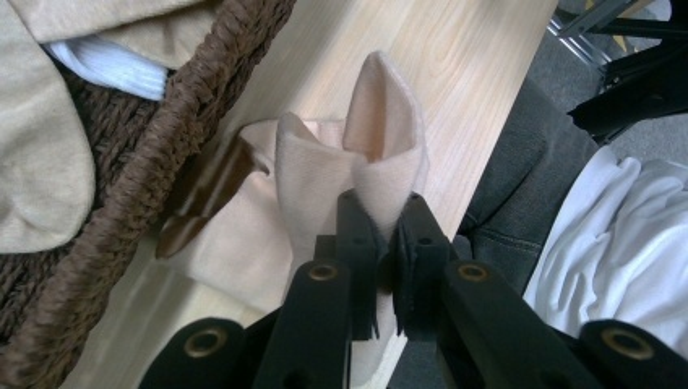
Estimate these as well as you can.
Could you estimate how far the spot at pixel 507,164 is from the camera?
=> about 36.7 centimeters
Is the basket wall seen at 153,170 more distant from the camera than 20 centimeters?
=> nope
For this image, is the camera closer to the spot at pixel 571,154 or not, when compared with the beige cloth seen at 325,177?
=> nope
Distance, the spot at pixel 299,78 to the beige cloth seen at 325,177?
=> about 11.5 centimeters
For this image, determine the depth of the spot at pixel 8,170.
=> about 15.2 centimeters
